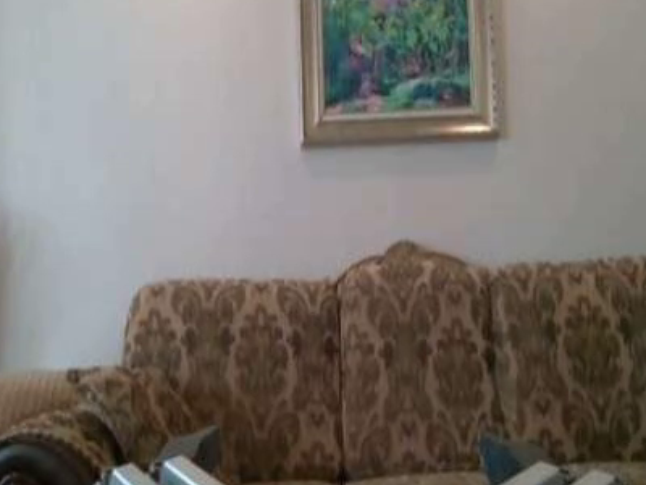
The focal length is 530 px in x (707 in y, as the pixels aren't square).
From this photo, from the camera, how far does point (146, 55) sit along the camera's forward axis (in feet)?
7.165

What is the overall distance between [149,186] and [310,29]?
815 mm

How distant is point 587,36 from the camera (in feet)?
7.204

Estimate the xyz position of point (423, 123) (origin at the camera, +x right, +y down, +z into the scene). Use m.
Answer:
(0.410, -0.360, 2.158)

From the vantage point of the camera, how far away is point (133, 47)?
7.174 feet

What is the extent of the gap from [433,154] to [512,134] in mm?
328

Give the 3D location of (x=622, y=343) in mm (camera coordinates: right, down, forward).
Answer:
(989, 251, 1729)

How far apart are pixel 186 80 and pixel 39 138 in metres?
0.633

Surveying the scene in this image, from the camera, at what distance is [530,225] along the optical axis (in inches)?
83.63

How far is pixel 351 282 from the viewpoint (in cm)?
187.1

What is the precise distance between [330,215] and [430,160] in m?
0.442

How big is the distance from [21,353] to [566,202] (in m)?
2.238

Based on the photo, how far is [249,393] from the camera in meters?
1.715

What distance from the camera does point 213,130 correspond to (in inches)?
84.92

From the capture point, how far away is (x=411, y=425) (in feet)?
5.569

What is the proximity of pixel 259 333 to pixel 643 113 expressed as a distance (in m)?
1.693

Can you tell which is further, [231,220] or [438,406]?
[231,220]

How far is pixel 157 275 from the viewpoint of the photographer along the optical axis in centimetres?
209.3

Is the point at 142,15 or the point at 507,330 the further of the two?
the point at 142,15

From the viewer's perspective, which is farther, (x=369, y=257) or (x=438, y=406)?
(x=369, y=257)

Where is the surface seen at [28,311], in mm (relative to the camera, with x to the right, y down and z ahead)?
(-1190, 209, 2084)
